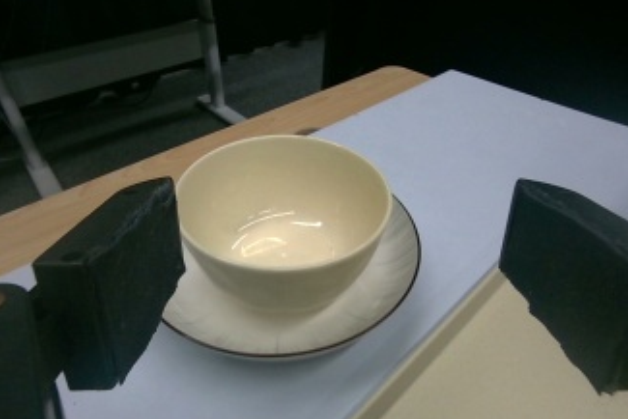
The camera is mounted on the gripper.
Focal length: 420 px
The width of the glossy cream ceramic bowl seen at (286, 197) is 118 mm.
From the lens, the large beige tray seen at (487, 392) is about 223 mm away.
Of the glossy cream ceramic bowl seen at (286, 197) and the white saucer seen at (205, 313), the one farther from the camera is the glossy cream ceramic bowl.
